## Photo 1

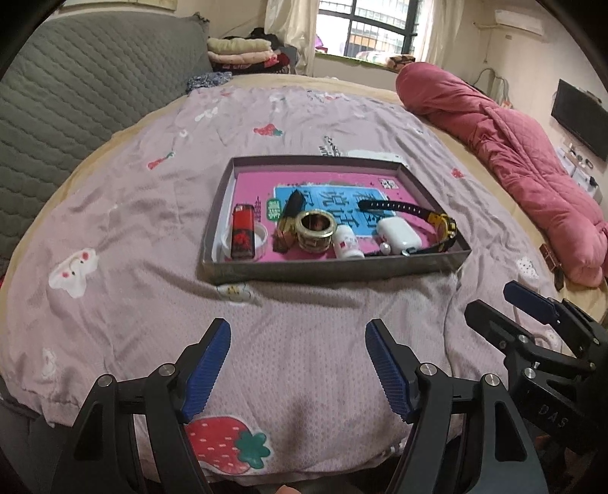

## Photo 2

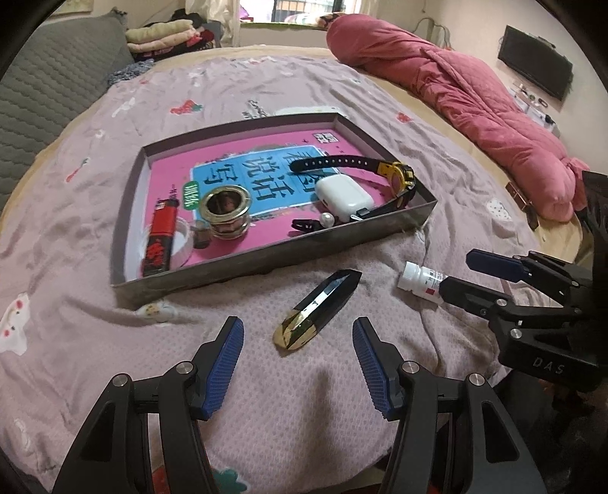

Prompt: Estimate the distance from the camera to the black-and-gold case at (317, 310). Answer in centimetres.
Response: 16.4

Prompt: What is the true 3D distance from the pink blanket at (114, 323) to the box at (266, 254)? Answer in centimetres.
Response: 13.9

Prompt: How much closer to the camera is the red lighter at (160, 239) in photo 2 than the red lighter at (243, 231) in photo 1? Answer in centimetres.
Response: 7.0

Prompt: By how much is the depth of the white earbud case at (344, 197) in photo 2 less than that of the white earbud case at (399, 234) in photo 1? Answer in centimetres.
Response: 4.5

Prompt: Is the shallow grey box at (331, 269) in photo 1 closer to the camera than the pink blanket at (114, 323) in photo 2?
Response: no

